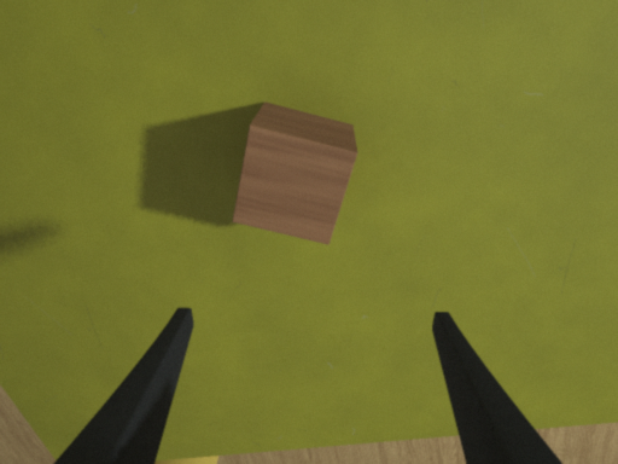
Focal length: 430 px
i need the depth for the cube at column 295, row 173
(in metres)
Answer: 0.207 metres from the camera.
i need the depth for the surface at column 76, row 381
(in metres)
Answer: 0.357 metres from the camera.
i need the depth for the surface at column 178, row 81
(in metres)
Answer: 0.239 metres from the camera.
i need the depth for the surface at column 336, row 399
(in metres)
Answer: 0.353 metres from the camera.
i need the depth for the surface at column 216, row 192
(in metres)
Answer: 0.270 metres from the camera.
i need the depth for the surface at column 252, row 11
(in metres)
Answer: 0.221 metres from the camera.
